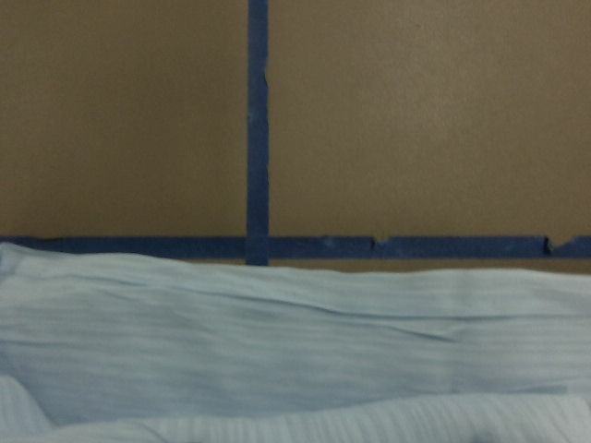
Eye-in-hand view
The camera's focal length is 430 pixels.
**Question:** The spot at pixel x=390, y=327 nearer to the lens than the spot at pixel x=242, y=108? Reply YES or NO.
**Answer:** YES

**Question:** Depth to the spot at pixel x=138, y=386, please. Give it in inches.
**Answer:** The spot at pixel x=138, y=386 has a depth from the camera of 6.5 inches.

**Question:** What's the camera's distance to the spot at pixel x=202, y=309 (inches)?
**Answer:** In this image, the depth of the spot at pixel x=202, y=309 is roughly 6.8 inches.

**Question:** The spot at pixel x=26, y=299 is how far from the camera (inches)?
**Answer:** The spot at pixel x=26, y=299 sits 6.6 inches from the camera.

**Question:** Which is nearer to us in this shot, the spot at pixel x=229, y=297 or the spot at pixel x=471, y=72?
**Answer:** In this photo, of the spot at pixel x=229, y=297 and the spot at pixel x=471, y=72, the one closer to the camera is the spot at pixel x=229, y=297.

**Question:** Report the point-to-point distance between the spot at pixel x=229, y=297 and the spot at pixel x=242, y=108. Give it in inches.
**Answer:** Taking depth into account, the spot at pixel x=229, y=297 and the spot at pixel x=242, y=108 are 3.4 inches apart.

